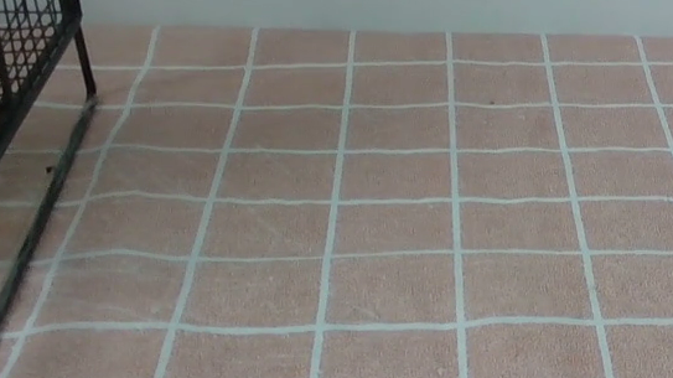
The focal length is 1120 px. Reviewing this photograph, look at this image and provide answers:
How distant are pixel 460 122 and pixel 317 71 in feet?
0.269

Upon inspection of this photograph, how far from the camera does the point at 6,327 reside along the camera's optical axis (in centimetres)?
41.5

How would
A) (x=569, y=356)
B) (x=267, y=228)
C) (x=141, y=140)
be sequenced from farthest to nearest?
(x=141, y=140) → (x=267, y=228) → (x=569, y=356)

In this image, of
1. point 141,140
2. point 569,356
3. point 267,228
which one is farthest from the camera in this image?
point 141,140

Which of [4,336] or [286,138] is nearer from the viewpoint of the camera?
[4,336]

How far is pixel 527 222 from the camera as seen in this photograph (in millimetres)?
448

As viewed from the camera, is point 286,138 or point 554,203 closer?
point 554,203

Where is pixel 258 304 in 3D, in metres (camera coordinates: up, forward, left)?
(-0.042, 0.418, 0.028)

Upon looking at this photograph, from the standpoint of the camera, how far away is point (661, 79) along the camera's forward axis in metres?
0.533

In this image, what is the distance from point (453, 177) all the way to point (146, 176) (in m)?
0.128

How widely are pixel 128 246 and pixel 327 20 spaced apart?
0.634 ft

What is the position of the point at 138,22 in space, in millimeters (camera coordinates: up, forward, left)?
(83, 599, 99)

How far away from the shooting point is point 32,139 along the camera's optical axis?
51.1 cm

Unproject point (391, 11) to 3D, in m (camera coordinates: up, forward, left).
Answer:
(0.091, 0.585, -0.028)

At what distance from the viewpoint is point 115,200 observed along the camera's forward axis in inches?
18.75

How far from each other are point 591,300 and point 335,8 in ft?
0.802

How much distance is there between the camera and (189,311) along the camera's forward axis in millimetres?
416

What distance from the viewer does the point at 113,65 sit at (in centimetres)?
56.5

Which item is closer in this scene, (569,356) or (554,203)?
(569,356)

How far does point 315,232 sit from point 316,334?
6.1cm

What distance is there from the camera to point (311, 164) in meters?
0.493

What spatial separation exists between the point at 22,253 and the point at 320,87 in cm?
16.6

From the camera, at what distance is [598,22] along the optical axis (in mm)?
575
